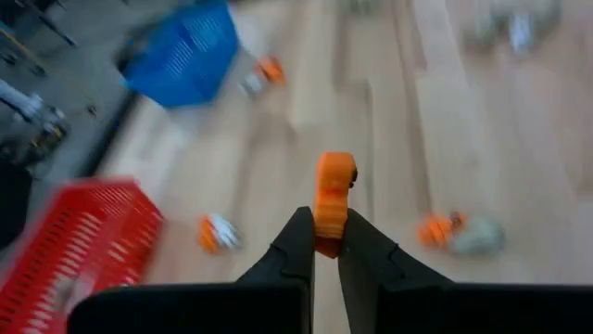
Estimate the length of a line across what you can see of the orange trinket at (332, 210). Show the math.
Actual size ≈ 3.2 cm
Opposite edges: (328, 256), (338, 153)
Size in the image = √((338 - 328)² + (256 - 153)²) = 103 px
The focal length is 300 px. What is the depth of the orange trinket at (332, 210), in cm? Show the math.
Distance from the camera = focal length × actual size / size in the image = 300 × 3.2 / 103 = 9.3 cm
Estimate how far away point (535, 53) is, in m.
0.262
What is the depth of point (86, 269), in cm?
30.6
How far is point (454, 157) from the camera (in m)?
0.237
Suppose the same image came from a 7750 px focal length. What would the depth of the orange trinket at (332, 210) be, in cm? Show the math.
Distance from the camera = focal length × actual size / size in the image = 7750 × 3.2 / 103 = 240.8 cm
